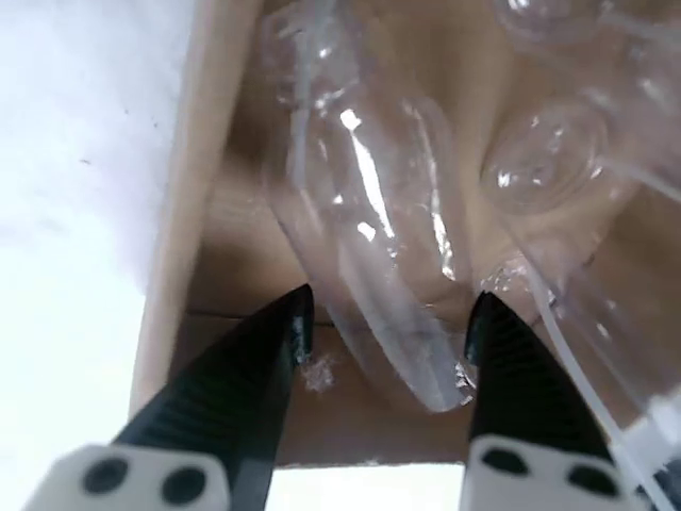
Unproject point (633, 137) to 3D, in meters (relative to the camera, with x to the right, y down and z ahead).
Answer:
(0.092, -0.038, 0.157)

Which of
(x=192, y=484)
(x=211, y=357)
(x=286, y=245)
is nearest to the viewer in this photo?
(x=192, y=484)

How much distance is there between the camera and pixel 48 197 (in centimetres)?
11.8

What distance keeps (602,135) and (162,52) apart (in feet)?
0.427

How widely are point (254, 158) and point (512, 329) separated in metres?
0.079

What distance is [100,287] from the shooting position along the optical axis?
0.137 m

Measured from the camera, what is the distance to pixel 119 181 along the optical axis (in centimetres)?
12.0

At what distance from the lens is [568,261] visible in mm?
184

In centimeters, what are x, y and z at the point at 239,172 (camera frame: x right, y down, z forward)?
(-2.9, -2.2, 12.7)

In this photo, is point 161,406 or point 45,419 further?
point 45,419

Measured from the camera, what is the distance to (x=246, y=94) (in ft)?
0.375

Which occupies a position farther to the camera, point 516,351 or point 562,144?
point 562,144

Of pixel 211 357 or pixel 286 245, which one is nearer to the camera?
pixel 211 357

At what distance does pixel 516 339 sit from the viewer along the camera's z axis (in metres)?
0.115

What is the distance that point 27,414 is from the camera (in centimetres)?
15.8

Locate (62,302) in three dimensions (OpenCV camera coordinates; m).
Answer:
(-0.082, 0.013, 0.137)

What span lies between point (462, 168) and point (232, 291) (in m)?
0.080

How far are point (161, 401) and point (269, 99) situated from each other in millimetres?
72

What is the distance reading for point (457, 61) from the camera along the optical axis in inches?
4.91

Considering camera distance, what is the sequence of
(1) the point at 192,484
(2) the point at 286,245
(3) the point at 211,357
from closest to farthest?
(1) the point at 192,484 < (3) the point at 211,357 < (2) the point at 286,245

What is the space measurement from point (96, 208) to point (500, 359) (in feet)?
0.345

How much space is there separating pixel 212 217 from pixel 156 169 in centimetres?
2.0

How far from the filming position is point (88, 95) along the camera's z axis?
106 mm
